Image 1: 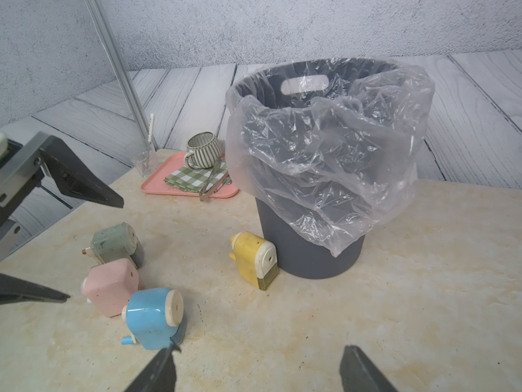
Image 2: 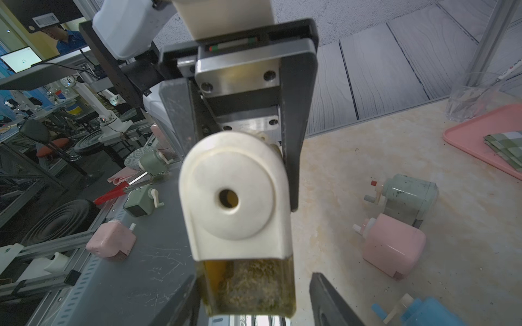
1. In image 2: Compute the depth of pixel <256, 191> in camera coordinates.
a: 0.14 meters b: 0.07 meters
b
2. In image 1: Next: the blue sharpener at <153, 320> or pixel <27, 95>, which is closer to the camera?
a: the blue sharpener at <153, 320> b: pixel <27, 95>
a
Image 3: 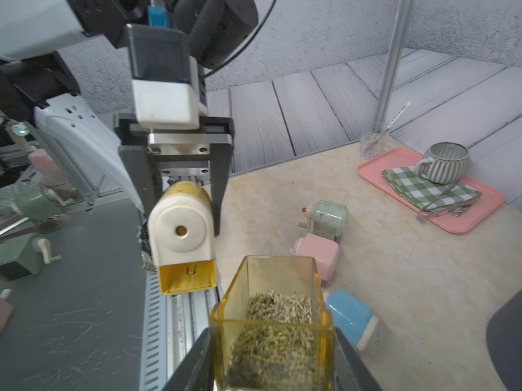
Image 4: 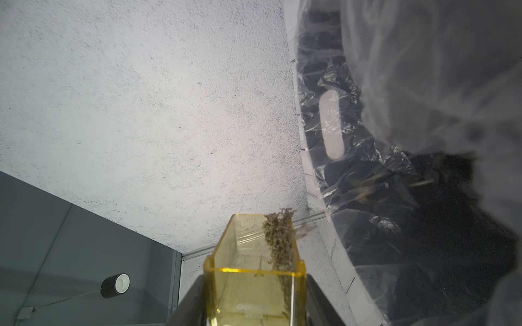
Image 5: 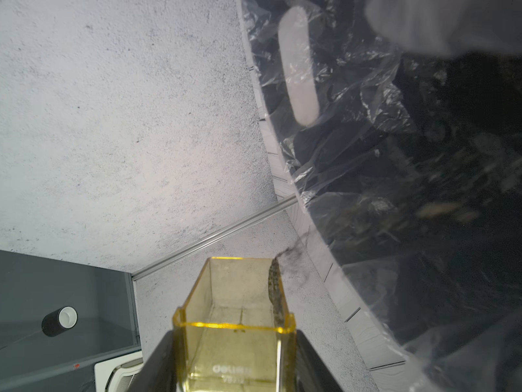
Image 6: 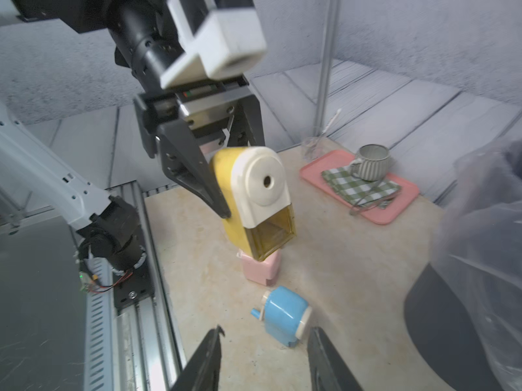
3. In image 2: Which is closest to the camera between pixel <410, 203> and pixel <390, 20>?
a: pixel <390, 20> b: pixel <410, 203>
b
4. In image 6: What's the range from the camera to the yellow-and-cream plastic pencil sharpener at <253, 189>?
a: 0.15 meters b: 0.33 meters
a
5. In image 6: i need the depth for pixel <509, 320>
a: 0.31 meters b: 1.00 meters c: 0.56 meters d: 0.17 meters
d
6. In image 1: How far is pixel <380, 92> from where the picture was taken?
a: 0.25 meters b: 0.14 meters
a
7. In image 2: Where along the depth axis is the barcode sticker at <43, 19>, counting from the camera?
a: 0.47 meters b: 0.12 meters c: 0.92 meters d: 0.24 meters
a
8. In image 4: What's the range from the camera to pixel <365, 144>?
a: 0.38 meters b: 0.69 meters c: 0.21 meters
c
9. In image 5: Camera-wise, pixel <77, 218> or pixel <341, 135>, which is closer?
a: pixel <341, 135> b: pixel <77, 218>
a
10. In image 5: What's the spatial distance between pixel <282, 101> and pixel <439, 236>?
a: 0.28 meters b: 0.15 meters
b
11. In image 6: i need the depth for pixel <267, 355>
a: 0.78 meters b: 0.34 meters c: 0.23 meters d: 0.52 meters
b
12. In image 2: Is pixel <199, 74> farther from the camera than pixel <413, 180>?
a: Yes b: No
b
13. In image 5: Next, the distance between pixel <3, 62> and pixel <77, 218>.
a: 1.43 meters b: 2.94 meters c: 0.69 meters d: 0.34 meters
d
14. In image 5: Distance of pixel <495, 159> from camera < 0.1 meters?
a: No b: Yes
a
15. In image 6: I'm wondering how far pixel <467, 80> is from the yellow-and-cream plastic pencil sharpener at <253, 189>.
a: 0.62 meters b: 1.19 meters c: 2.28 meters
a
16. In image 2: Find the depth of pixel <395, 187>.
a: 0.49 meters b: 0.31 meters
b
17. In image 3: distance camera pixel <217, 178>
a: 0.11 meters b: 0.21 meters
b
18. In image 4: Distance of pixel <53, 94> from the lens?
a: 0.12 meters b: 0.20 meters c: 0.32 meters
c
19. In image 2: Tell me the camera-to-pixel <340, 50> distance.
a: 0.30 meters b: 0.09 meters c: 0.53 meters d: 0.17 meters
c
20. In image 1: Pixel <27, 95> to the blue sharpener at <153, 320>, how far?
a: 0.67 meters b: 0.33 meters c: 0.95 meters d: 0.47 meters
a
